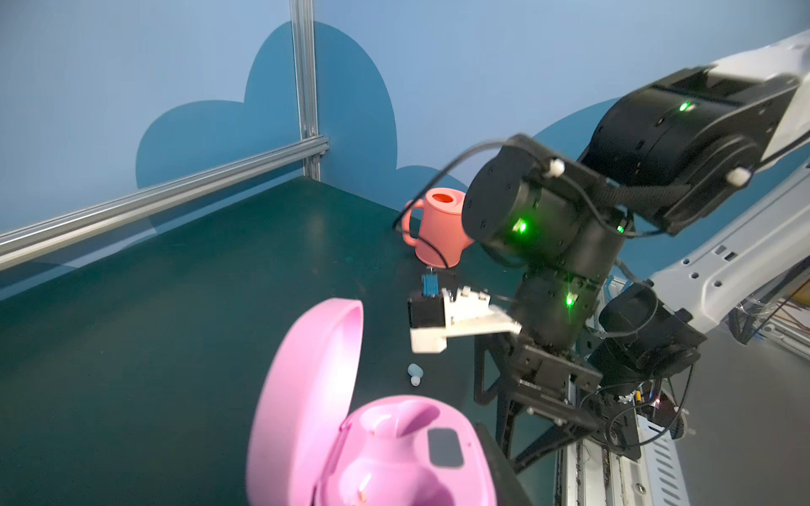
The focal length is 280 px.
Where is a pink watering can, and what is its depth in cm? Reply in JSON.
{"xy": [443, 230], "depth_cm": 49.6}
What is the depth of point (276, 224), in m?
0.573
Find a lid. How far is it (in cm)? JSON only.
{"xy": [302, 410], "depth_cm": 7.0}
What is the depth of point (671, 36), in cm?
40.0
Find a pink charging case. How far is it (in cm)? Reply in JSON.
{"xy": [322, 459], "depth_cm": 7.8}
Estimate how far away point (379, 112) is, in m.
0.622
